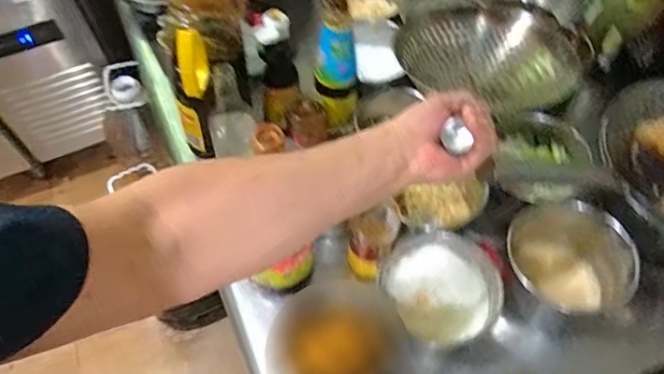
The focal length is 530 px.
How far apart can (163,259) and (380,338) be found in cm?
39.1

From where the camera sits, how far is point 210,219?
379mm

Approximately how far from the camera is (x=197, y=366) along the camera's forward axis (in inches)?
56.74

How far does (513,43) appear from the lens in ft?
2.644

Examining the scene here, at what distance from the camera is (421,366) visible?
2.206 feet

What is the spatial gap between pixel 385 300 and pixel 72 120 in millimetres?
1181

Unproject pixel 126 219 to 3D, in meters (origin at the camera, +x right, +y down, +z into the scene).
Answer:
(-0.138, 0.022, 0.357)

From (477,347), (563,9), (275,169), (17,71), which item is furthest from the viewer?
(17,71)

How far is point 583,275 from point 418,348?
268 mm

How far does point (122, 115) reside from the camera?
142.4 centimetres

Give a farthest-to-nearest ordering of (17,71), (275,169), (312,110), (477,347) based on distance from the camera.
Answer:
(17,71) > (312,110) > (477,347) > (275,169)

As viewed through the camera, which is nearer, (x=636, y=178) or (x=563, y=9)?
(x=636, y=178)

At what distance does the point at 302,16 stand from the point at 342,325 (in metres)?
0.705

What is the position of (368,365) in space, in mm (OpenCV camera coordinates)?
(45, 225, 670)

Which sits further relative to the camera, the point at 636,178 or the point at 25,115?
the point at 25,115

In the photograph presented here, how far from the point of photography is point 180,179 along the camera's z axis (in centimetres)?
39.7

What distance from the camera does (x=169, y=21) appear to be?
2.228 ft

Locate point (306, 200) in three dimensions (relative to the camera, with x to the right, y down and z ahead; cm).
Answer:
(-2.0, 1.1, 42.1)

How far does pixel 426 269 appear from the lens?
0.718 m

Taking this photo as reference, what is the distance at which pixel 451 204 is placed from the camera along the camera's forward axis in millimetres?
834

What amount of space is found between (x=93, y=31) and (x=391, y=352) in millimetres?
1089

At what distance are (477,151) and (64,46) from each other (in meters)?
1.178

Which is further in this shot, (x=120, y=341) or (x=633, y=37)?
(x=120, y=341)
